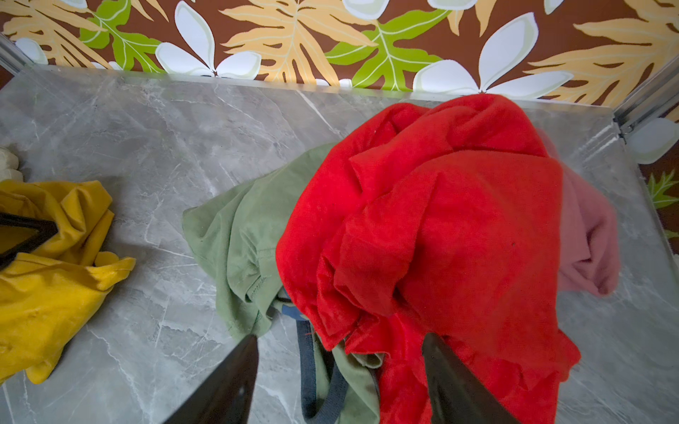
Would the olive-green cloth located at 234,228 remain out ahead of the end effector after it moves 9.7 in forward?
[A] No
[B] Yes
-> [A]
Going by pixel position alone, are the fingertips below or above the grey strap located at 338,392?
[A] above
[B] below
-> [A]
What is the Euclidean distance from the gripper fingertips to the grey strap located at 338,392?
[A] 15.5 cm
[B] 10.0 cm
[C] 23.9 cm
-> [A]
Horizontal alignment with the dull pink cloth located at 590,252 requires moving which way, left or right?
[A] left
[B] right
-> [B]
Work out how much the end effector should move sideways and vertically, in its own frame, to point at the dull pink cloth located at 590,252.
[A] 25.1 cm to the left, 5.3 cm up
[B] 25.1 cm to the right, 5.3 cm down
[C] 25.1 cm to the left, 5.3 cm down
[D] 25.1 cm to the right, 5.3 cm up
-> [B]
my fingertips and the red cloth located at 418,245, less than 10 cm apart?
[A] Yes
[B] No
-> [A]
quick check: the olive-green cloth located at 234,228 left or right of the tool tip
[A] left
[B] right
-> [A]
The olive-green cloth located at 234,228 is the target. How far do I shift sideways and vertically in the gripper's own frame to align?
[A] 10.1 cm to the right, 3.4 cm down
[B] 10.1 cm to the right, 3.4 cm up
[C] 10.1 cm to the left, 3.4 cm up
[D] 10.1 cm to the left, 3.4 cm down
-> [D]
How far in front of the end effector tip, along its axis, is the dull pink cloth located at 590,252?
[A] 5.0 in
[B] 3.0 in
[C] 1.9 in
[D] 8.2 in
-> [A]
